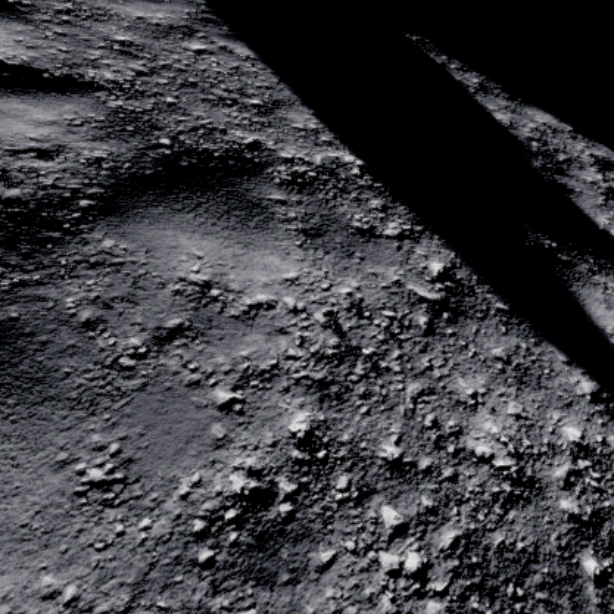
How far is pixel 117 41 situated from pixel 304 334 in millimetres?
2791

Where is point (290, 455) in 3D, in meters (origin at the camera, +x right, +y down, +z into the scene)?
(-0.05, 0.49, 1.64)

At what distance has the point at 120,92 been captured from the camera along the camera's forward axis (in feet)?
9.56

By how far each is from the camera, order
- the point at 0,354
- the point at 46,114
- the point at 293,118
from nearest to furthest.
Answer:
the point at 0,354 < the point at 46,114 < the point at 293,118

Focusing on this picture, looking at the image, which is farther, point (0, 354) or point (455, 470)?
point (455, 470)

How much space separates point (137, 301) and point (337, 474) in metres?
1.00

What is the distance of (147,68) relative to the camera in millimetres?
3226

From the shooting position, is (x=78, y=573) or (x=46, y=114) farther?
(x=46, y=114)

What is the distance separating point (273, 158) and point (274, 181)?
0.86 ft

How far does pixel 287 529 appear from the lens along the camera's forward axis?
149 centimetres

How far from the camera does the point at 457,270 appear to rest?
8.67 feet

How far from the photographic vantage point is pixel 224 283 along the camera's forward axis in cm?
209

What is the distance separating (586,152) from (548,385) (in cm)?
391

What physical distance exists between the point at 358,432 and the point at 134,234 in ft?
4.22

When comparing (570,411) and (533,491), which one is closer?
(533,491)

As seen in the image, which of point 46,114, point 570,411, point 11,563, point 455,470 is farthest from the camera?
point 46,114

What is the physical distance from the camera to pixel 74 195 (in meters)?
2.20

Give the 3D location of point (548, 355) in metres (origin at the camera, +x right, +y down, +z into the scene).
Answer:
(1.25, 0.25, 2.35)

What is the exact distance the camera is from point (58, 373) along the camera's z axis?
64.1 inches

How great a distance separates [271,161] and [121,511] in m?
2.10

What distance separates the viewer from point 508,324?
2.43 m

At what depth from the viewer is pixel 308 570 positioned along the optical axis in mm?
1427

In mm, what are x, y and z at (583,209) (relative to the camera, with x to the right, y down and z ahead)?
(2354, -824, 3755)
